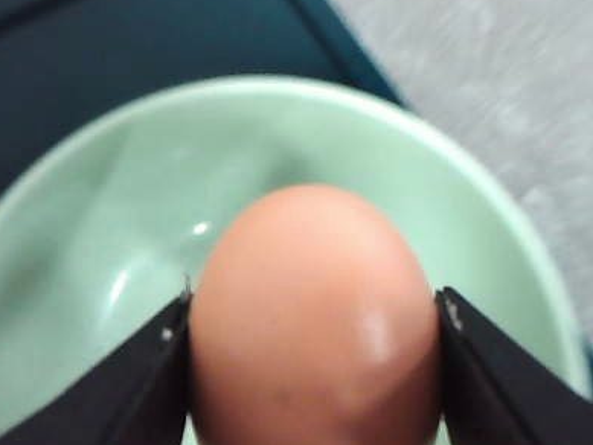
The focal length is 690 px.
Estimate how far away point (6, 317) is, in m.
0.154
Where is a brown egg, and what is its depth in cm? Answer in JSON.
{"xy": [313, 311], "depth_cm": 10.1}
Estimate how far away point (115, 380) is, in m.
0.094
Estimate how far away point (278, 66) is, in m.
0.231
